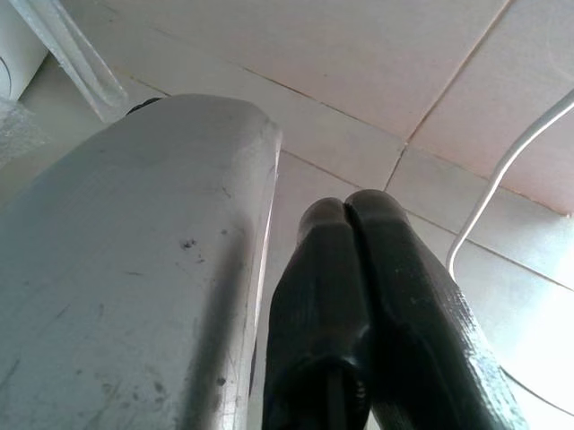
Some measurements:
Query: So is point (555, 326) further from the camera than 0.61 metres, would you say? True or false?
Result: false
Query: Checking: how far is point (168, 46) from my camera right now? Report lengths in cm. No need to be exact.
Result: 48 centimetres
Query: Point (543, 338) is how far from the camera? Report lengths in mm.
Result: 415 millimetres
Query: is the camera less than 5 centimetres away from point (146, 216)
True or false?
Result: false
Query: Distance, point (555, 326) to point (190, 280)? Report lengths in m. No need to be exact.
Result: 0.50 metres
